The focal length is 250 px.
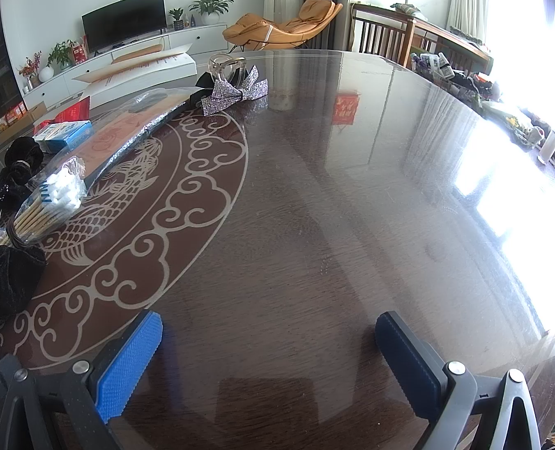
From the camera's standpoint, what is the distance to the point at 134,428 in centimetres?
7.2

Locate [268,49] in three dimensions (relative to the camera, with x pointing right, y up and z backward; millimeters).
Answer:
(-54, 1373, -1617)

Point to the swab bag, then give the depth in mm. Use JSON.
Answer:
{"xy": [54, 197], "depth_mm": 119}

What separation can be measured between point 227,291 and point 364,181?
0.124 m

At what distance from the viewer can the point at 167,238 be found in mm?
139

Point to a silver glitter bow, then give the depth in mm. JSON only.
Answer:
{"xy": [234, 92], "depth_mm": 230}

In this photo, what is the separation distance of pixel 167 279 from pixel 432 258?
0.156 m

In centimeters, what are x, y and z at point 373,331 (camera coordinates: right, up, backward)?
(4.7, -5.1, -10.9)

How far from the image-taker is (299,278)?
126mm

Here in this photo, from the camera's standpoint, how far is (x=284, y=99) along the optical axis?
268 millimetres

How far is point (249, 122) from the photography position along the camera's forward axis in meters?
0.227

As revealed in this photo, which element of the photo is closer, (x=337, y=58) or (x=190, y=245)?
(x=190, y=245)

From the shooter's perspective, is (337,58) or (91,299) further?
(337,58)

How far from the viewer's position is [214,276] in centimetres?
12.5

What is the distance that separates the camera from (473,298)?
11.8 centimetres

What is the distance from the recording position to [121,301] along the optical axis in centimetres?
11.2

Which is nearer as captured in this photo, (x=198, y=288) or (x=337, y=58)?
(x=198, y=288)

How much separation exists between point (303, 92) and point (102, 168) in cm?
24.5

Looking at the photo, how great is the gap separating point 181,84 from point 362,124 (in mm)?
264
